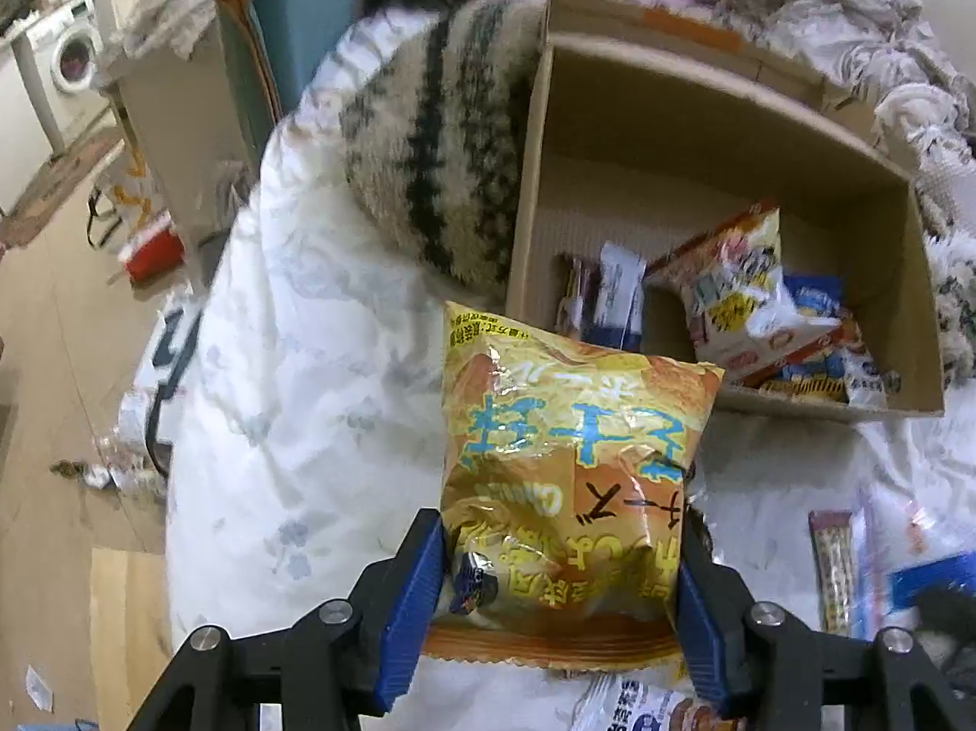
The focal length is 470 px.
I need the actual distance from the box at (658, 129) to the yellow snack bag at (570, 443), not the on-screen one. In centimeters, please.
Approximately 25.9 centimetres.

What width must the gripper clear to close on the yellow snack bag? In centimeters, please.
I'd put it at 5.4 centimetres.

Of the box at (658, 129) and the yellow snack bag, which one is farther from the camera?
It's the box.

